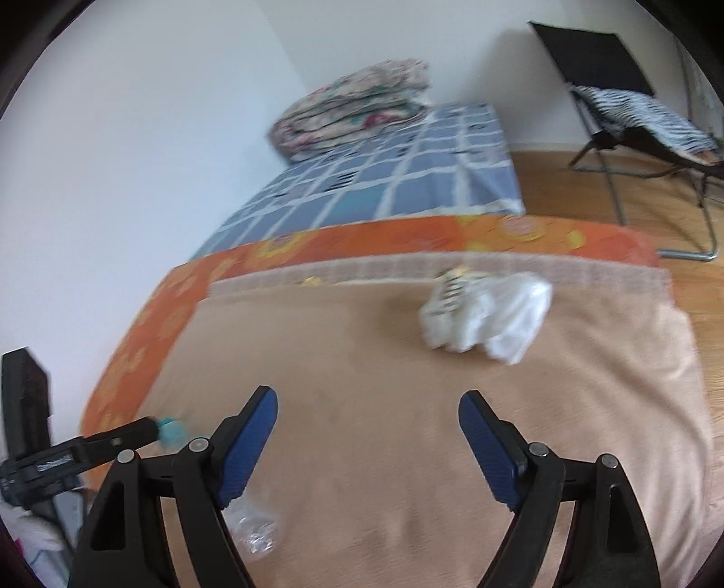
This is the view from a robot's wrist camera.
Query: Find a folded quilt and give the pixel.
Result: (353, 108)
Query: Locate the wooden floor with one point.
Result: (588, 189)
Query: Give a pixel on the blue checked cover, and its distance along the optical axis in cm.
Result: (407, 177), 56 cm
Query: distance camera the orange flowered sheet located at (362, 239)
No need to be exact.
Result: Roughly 39 cm.
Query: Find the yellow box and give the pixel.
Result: I can't tell, because I don't see any yellow box.
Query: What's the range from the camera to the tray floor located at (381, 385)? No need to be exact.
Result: I'd need a view that shows the tray floor, and this one doesn't.
